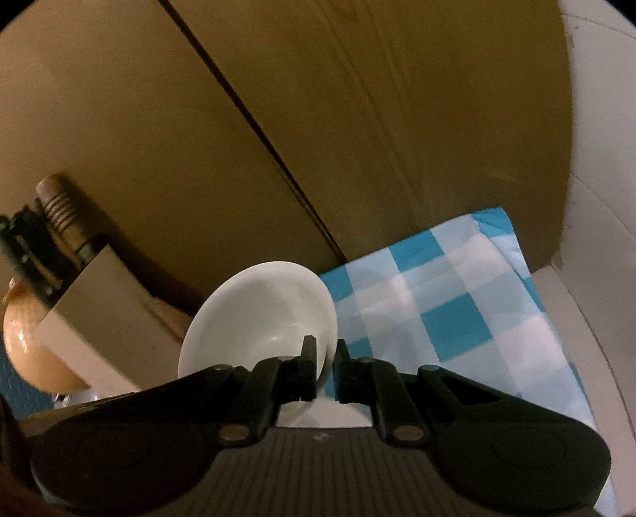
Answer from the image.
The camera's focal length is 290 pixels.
[request] which one closer to camera, the checked cloth at pixel [456, 298] or the surface at [132, 59]?
a. the surface at [132, 59] b. the checked cloth at pixel [456, 298]
[reply] a. the surface at [132, 59]
[request] Tell me if the surface at [283, 118] is beyond 50 centimetres from the camera.
a. Yes b. No
[reply] b. No
[request] does the camera sit more than 31 centimetres from the surface at [371, 77]
a. No b. Yes
[reply] a. No
[request] If I'm looking through this camera, how far away is the surface at [126, 379]?
a. 10.8 centimetres b. 48.9 centimetres c. 104.1 centimetres d. 22.9 centimetres
[reply] d. 22.9 centimetres
[request] how far apart the surface at [290, 220] and the checked cloth at pixel [456, 298]
a. 12.9 centimetres b. 19.1 centimetres c. 8.7 centimetres
[reply] b. 19.1 centimetres
[request] Now determine: the surface at [212, 166] or the surface at [290, 220], which is farther from the camera?
a. the surface at [212, 166] b. the surface at [290, 220]
[reply] b. the surface at [290, 220]
[request] Find the distance between the surface at [188, 352] and the camera.
a. 37.0 centimetres b. 7.8 centimetres c. 3.6 centimetres d. 17.0 centimetres
[reply] d. 17.0 centimetres
[request] For the log: distance between the surface at [283, 118] and the surface at [371, 77]?
a. 20.4 centimetres b. 13.0 centimetres c. 5.3 centimetres d. 8.3 centimetres
[reply] d. 8.3 centimetres
